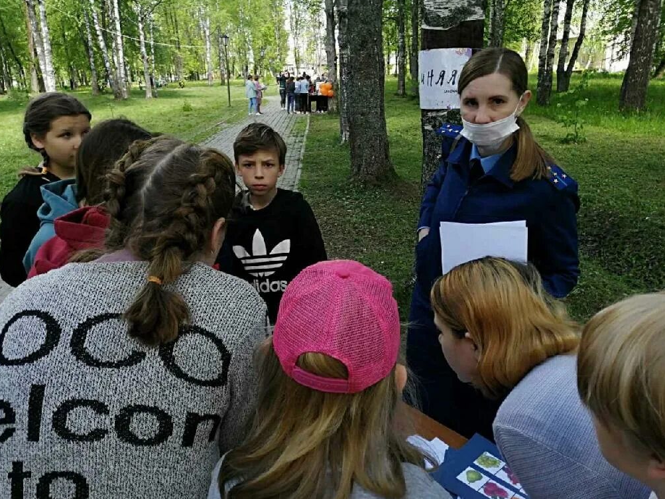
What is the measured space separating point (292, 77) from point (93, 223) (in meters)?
24.4

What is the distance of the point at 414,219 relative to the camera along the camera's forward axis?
6.76 meters

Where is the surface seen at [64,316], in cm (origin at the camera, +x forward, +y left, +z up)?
(117, 59, -15)

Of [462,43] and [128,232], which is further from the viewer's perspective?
[462,43]

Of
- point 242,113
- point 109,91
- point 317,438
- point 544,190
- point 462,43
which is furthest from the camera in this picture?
point 109,91

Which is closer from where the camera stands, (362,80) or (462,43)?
(462,43)

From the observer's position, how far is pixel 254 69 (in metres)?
63.3

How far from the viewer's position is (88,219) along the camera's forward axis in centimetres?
164

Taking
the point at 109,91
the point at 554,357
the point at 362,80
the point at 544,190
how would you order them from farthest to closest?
the point at 109,91 → the point at 362,80 → the point at 544,190 → the point at 554,357

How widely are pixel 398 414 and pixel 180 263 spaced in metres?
0.62

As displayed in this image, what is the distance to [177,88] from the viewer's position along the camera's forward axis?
4828cm

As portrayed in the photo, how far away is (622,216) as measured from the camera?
605 centimetres

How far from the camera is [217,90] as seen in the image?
141ft

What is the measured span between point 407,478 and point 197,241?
0.75m

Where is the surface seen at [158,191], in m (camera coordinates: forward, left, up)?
(1.35, 0.44, 0.15)

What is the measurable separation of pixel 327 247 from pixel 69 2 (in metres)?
30.1

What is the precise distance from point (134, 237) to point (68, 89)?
158 ft

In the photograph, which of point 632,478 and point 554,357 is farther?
point 554,357

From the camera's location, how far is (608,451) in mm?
1000

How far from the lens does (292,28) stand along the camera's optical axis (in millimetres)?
63587

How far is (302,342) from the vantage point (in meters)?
1.07

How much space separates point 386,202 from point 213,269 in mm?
6448

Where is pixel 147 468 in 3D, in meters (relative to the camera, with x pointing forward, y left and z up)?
(1.19, 0.41, -0.49)
